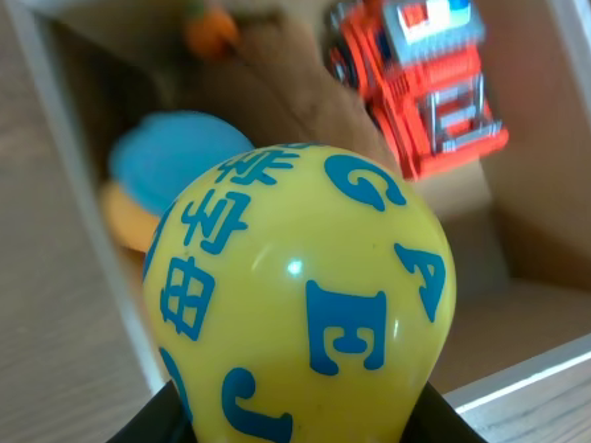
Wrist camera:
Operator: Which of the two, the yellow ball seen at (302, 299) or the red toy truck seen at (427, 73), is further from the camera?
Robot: The red toy truck lies farther out.
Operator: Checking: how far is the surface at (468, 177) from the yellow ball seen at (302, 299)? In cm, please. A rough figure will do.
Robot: Roughly 22 cm.
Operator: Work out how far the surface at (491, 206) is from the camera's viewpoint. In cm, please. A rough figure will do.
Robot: Maybe 26 cm.
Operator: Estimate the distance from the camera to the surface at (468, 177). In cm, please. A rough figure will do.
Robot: I'd say 26 cm.
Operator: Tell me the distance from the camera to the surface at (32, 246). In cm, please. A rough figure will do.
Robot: Roughly 24 cm.
